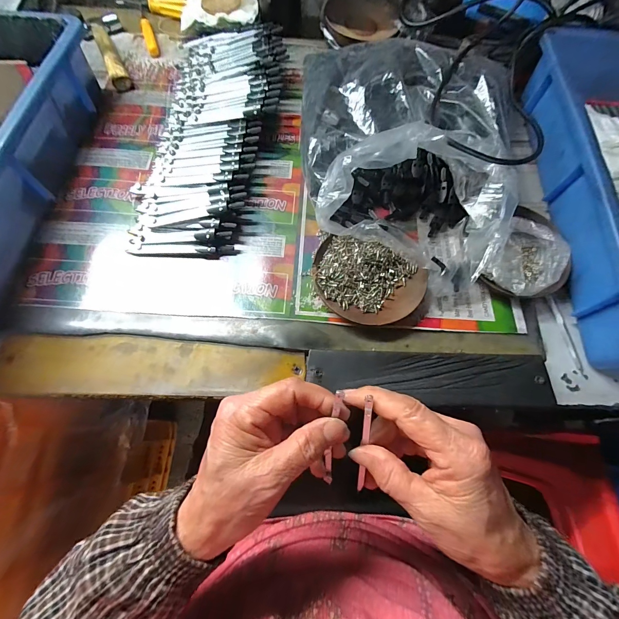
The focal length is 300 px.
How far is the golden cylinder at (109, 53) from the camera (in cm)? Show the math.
Edges: (92, 23), (126, 91)
Actual size across the line of sight: about 11.1 cm
Apparent size = sqrt((126 - 92)^2 + (91 - 23)^2) = 76 px
Depth = focal length * actual size / apparent size = 300 * 11.1 / 76 = 43.8 cm
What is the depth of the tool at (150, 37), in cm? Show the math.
Edges: (143, 17), (155, 58)
Actual size across the line of sight: about 6.5 cm
Apparent size = sqrt((155 - 143)^2 + (58 - 17)^2) = 43 px
Depth = focal length * actual size / apparent size = 300 * 6.5 / 43 = 45.3 cm
